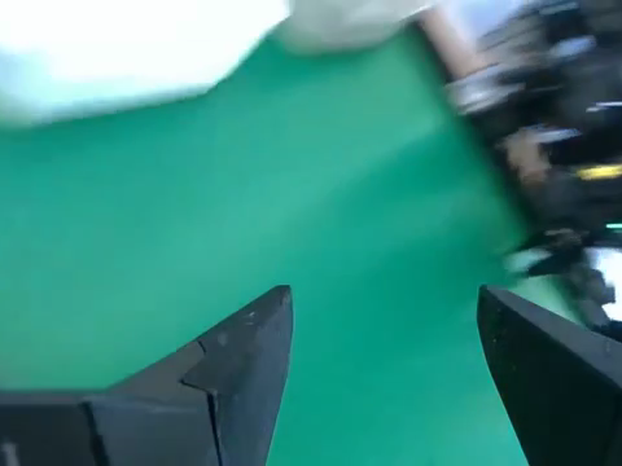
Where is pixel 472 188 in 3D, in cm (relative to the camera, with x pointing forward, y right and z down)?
(55.3, 21.9, -6.1)

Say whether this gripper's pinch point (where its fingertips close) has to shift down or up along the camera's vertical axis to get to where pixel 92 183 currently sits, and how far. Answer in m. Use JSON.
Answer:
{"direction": "up", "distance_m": 0.052}

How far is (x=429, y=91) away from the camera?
578 millimetres

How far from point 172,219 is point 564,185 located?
414 mm

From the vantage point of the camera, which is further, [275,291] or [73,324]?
[73,324]

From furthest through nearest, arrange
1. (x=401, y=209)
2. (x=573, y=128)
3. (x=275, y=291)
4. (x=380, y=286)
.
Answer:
(x=573, y=128)
(x=401, y=209)
(x=380, y=286)
(x=275, y=291)

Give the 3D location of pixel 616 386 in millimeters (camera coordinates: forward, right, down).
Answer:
(55, 43, 22)

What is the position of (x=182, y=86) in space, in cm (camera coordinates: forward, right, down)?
(32.0, -9.5, -10.9)

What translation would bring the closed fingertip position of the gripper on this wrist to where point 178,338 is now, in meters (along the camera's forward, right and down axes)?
(0.168, -0.104, 0.048)

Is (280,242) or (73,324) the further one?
(280,242)

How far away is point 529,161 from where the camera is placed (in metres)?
0.574

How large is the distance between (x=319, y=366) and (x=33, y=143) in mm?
245

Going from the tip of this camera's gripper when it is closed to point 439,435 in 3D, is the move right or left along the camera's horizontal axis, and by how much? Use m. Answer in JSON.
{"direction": "right", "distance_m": 0.098}

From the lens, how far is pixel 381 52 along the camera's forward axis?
1.773 ft

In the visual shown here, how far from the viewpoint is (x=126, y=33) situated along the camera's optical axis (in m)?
0.241

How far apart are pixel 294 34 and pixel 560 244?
1.248 feet

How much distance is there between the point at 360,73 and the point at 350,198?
181 millimetres

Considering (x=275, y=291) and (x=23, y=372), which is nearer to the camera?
(x=275, y=291)

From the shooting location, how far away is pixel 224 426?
0.215 ft

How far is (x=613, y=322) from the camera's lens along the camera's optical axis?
58.3 cm

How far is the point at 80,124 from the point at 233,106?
0.404 ft

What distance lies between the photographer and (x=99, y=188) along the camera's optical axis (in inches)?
11.15

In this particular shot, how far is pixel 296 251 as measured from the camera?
0.353 meters

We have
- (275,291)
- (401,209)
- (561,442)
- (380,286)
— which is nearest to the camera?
(561,442)

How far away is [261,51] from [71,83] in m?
0.207

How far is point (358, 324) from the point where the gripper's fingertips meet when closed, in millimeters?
262

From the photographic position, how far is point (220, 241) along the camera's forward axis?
318mm
